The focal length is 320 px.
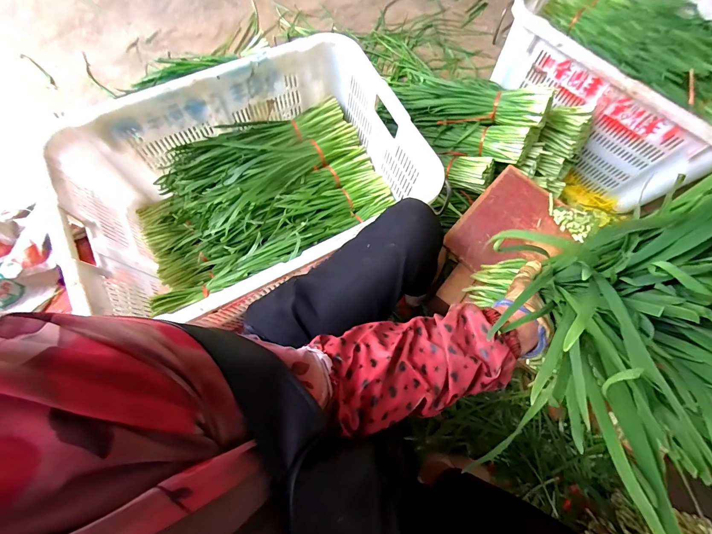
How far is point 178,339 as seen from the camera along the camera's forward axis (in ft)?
0.648

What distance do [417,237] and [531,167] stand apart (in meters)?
0.538

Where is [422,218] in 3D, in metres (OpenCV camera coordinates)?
(0.101, -0.073, 0.490)

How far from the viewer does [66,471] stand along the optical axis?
0.412 feet

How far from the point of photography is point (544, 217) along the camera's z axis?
666 mm

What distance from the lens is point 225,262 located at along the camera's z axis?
2.369 feet

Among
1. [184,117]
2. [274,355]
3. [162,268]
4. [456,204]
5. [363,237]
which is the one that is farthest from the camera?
[456,204]

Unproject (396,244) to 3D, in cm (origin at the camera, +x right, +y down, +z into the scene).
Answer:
(6.2, -3.4, 48.8)

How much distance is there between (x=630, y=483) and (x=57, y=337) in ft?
1.061

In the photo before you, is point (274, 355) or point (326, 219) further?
point (326, 219)

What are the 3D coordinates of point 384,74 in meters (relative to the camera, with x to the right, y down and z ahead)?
(0.096, -0.644, 1.089)

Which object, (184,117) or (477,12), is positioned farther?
(477,12)

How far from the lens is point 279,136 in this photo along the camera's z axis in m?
0.794

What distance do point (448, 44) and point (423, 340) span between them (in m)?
1.203

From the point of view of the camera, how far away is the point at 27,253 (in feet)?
2.295

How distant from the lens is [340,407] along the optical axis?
274 mm

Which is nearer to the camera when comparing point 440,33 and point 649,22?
point 649,22

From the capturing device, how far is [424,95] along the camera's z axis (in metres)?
0.852

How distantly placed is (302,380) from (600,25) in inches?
44.37

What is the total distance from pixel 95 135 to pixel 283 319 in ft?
1.727

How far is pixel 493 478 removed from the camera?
74.8 cm

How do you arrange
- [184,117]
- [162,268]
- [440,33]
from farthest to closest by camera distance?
[440,33] → [162,268] → [184,117]

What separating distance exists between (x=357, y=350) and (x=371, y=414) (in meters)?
0.058
